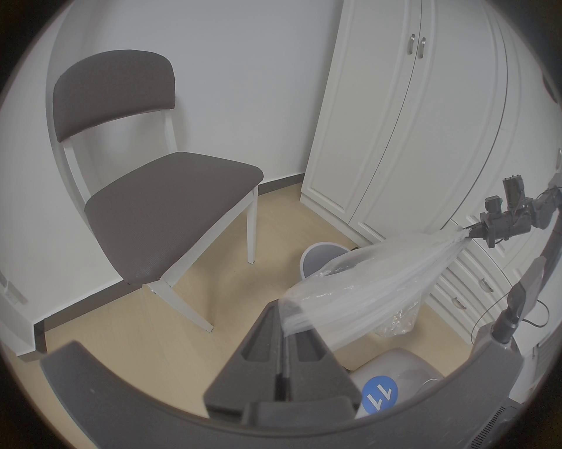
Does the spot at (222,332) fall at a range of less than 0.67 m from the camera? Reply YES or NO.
YES
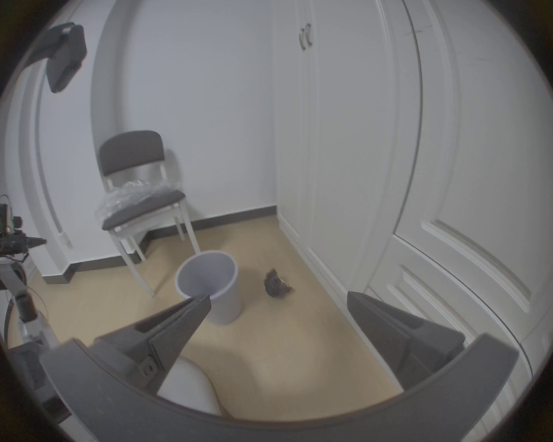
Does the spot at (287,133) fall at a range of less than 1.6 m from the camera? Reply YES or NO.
YES
